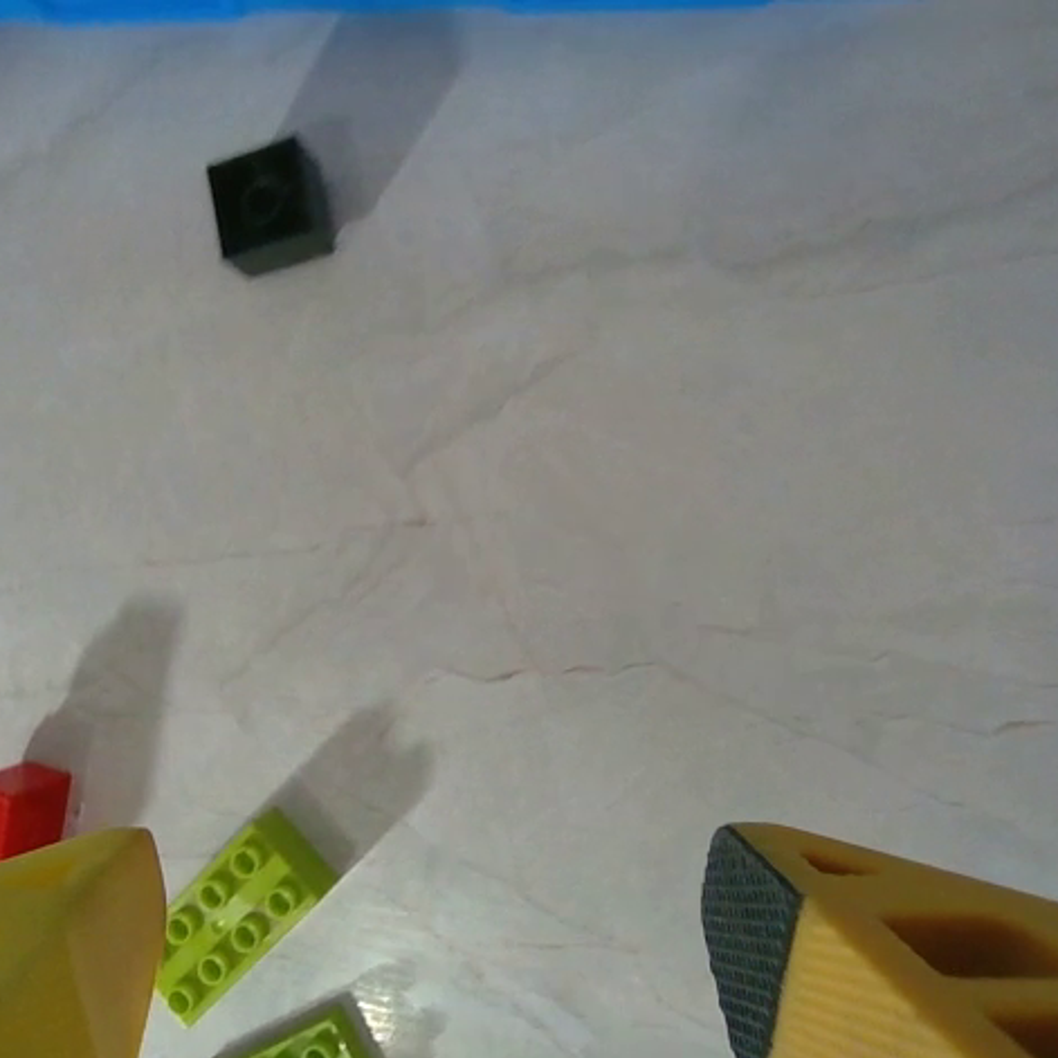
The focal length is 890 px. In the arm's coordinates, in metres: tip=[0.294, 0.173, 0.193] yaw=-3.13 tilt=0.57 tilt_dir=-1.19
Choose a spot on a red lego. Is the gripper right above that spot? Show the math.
Red lego: pixel (14, 807)
Going straight down, the gripper lands at: (566, 695)
Error right in the image ~ -0.174 m
Error up in the image ~ -0.035 m
Image right, in the arm's axes = (cos(yaw), sin(yaw)) = (cos(-3.13), sin(-3.13)) = (-1.000, -0.012)
Image up, in the arm's axes = (-sin(yaw), cos(yaw)) = (0.012, -1.000)
Move = error right * image right + error up * image up = -0.174 * (-1.000, -0.012) + (-0.035) * (0.012, -1.000) = (0.174, 0.037) m
Target = tip + move = (0.294, 0.173) + (0.174, 0.037) = (0.468, 0.210) m
Length of the move = sqrt(0.174**2 + 0.037**2) = 0.178 m
Lined up (within 0.02 m)? 0.178 >= 0.02, so no
